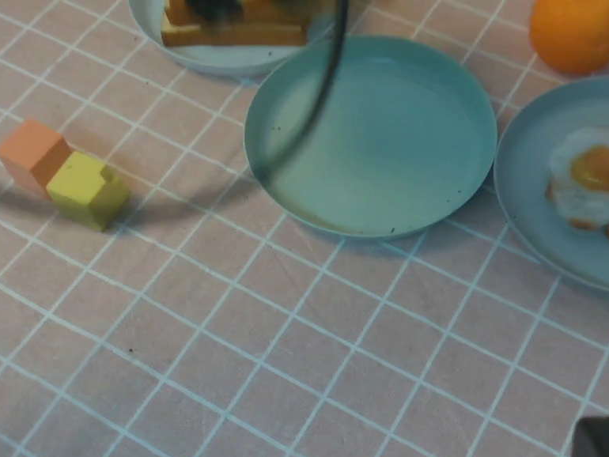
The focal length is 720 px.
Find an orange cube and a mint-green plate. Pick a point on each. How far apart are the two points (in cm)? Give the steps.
Orange cube: pixel (35, 151), depth: about 50.5 cm
Mint-green plate: pixel (390, 167), depth: about 53.5 cm
Difference across the image: about 25.1 cm
Depth difference = 53.5 - 50.5 = 3.0 cm
Total distance = sqrt(difference across the image^2 + depth difference^2) = sqrt(25.1^2 + 3.0^2) = 25.3 cm
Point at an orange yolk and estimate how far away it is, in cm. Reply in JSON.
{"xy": [600, 168], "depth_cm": 51.2}
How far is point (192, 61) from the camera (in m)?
0.572
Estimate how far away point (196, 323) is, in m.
0.481
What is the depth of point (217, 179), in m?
0.536
